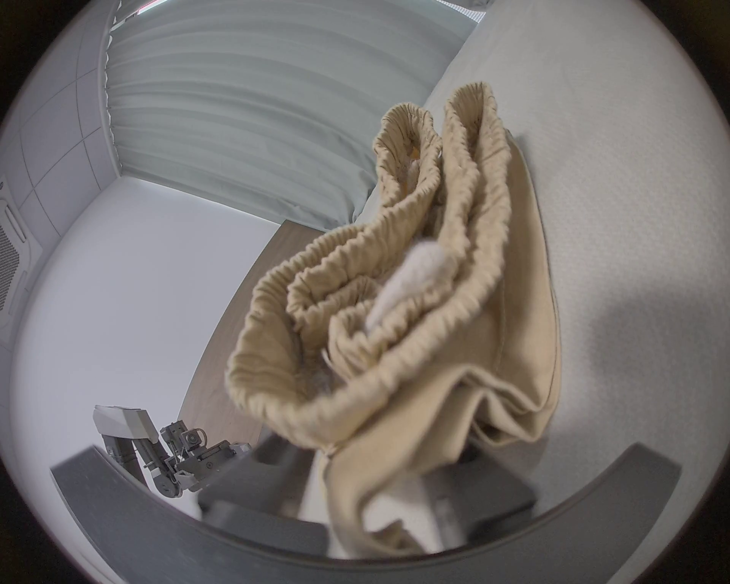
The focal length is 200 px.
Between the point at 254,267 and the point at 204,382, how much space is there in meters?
0.675

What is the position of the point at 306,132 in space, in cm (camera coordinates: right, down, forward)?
(-30.2, -83.2, 83.1)

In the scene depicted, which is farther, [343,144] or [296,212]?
[296,212]

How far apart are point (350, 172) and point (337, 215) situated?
318 millimetres

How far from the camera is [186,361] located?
2.429 ft

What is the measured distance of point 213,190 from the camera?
1118mm

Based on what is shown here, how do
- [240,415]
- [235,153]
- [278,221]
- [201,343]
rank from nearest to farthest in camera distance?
[240,415], [201,343], [235,153], [278,221]

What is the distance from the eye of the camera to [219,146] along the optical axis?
34.71 inches

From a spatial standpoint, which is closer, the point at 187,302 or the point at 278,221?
the point at 187,302

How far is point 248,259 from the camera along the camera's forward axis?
1.136 meters

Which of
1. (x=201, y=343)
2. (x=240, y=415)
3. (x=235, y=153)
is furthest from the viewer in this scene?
(x=235, y=153)

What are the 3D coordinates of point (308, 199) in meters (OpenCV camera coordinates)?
(-0.359, -0.603, 1.184)

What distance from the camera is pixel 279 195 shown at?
3.865 ft

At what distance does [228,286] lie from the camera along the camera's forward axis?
3.310 ft

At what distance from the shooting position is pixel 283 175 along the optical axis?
1055 millimetres

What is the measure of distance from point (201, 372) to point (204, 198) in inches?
50.12

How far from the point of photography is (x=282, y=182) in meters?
1.100

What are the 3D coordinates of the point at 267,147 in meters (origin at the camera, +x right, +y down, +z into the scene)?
(-0.560, -0.838, 0.907)

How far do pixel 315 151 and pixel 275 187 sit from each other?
0.387m

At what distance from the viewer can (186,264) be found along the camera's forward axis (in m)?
0.959

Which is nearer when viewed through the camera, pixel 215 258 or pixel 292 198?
pixel 215 258

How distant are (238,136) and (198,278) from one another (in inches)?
34.39

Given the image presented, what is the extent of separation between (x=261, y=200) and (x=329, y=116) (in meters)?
0.739
